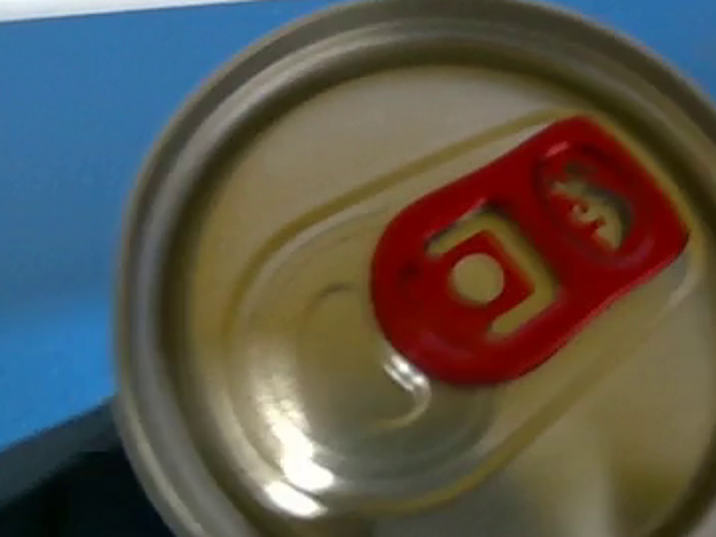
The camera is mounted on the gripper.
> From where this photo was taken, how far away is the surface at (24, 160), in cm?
21.1
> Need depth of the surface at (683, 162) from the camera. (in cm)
6.2
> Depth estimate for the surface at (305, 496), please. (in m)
0.066
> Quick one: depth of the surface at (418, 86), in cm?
7.0
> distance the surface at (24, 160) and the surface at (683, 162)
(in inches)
7.4
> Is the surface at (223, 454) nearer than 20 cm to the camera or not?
yes
